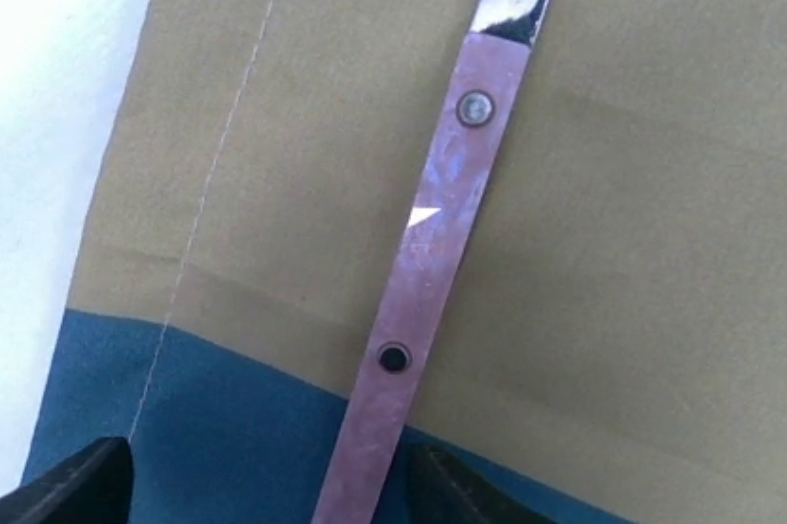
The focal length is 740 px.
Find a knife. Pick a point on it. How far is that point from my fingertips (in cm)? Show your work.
Where the fingertips would meet: at (269, 457), depth ≈ 14.9 cm
Knife: at (490, 63), depth ≈ 12.8 cm
Forward = object depth - fingertip depth = 12.8 - 14.9 = -2.1 cm
Right of the fingertips ≈ 3.9 cm
Down from the fingertips ≈ -7.1 cm
Total distance = √(forward² + right² + down²) = √((-2.1)² + 3.9² + (-7.1)²) = 8.4 cm
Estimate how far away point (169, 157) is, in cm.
14.8
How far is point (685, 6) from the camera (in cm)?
12.1
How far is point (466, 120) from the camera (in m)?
0.13
